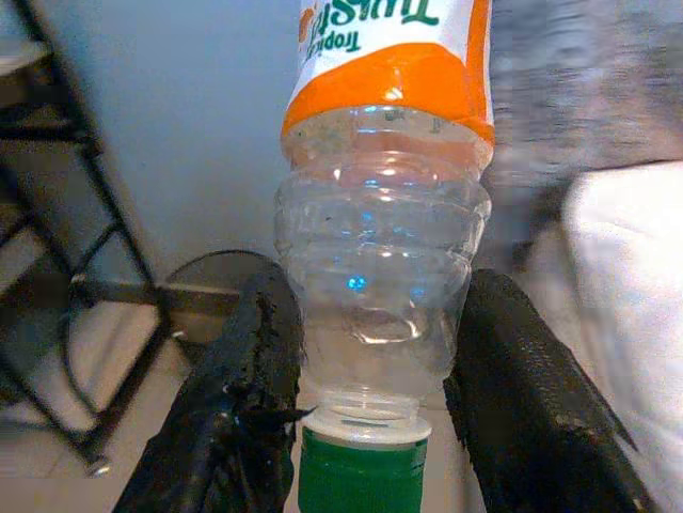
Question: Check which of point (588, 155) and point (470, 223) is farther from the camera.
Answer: point (588, 155)

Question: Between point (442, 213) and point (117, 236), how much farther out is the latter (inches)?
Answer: roughly 32.0 inches

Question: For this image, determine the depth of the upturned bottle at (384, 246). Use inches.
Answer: roughly 3.1 inches

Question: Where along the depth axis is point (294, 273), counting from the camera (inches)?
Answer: roughly 3.4 inches

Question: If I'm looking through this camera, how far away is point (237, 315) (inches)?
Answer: roughly 3.1 inches

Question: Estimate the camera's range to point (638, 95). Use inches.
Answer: roughly 18.5 inches

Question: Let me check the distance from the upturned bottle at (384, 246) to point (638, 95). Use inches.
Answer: roughly 20.9 inches

